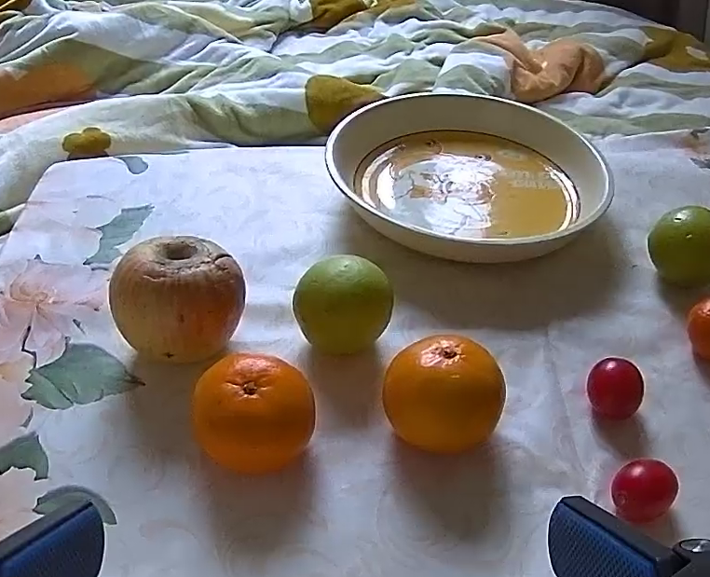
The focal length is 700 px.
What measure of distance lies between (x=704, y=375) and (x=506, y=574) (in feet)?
0.583

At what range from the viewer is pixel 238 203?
47.5cm

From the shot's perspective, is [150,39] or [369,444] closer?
[369,444]

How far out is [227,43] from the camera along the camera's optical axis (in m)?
1.032

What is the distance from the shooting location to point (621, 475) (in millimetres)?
293

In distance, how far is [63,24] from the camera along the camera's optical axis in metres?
0.949

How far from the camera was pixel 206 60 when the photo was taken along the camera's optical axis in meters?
1.015

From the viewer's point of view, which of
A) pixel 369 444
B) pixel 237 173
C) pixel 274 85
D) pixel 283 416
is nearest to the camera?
pixel 283 416

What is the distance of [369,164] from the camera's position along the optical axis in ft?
1.634

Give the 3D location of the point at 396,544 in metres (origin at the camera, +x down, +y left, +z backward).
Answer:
(0.110, -0.019, -0.286)

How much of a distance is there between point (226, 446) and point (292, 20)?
3.472 feet

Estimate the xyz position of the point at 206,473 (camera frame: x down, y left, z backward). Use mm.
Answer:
(86, 70, -313)

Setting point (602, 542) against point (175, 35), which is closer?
point (602, 542)

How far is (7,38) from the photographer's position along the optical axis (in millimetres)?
961

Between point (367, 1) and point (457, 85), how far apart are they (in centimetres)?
47.7

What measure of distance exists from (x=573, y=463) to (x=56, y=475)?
0.829ft

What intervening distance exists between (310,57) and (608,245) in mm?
802

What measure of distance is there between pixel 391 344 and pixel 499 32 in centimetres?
90.3

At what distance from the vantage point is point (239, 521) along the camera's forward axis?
294 millimetres

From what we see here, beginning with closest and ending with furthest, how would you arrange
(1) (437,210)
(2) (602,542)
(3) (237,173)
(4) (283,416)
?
(2) (602,542) < (4) (283,416) < (1) (437,210) < (3) (237,173)

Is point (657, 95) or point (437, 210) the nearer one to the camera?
point (437, 210)

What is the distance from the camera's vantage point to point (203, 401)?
0.298m

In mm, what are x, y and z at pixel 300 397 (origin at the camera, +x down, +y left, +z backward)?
(48, 24, -305)
